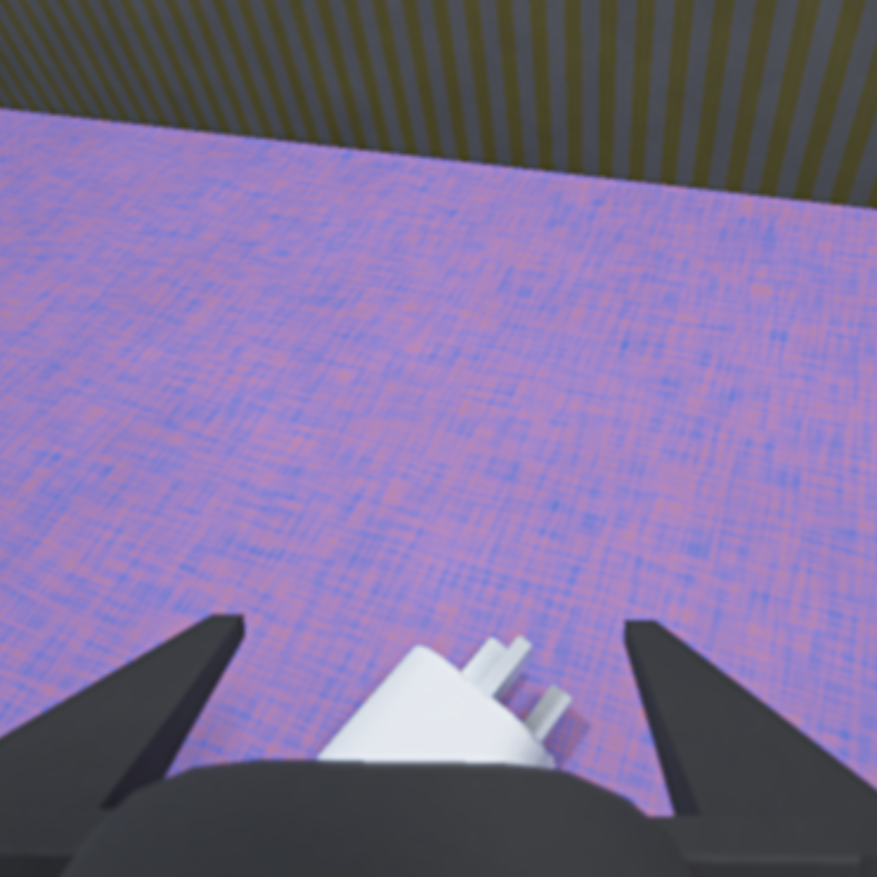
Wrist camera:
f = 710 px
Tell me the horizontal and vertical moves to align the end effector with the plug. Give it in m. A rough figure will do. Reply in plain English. Needs 0.00 metres to the right and 0.04 metres down to point at the plug.
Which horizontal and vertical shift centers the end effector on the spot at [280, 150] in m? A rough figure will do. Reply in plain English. Needs 0.11 metres to the left and 0.12 metres up to point at the spot at [280, 150].
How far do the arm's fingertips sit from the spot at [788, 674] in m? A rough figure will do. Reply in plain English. Around 0.12 metres, I'd say.
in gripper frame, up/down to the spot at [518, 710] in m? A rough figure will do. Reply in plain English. You need 0.06 metres down.
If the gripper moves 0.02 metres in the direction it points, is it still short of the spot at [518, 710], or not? Yep
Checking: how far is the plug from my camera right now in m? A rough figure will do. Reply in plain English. The plug sits about 0.16 metres away.
